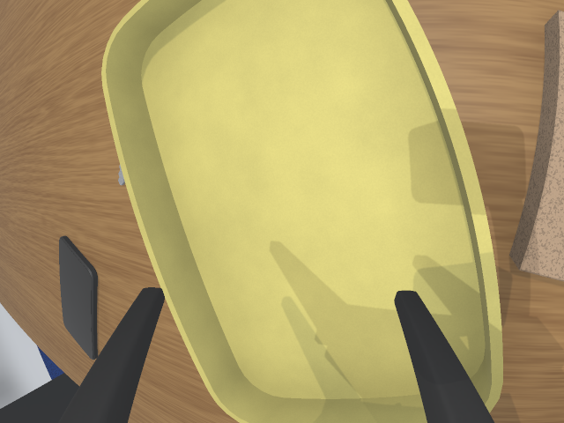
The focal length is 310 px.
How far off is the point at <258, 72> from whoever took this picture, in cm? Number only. 15.3
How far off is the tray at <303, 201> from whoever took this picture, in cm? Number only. 15.7
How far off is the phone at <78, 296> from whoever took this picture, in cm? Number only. 28.8
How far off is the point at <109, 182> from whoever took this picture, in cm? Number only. 23.0
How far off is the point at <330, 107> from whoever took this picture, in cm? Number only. 14.1
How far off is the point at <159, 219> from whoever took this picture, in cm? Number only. 18.0
